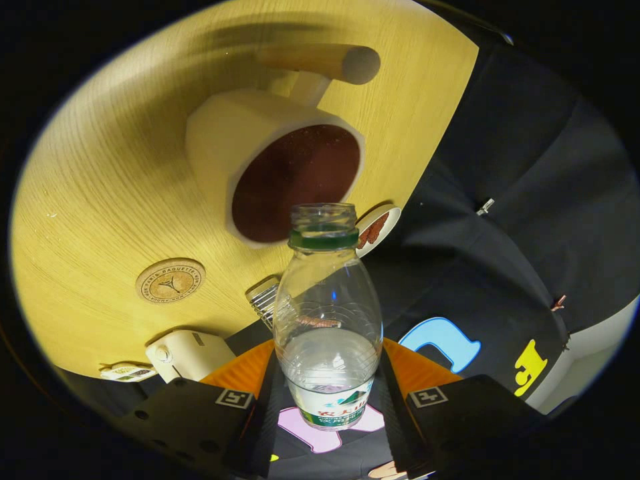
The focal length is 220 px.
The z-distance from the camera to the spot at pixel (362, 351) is 9.0 cm.
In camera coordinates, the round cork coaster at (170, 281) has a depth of 22.3 cm.
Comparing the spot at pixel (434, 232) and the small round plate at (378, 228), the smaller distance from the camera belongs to the small round plate at (378, 228).
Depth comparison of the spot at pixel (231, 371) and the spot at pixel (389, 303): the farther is the spot at pixel (389, 303).
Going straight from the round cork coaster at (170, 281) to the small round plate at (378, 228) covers 51.3 cm.
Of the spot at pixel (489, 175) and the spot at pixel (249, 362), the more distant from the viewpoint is the spot at pixel (489, 175).
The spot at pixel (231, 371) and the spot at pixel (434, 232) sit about 90.0 cm from each other.
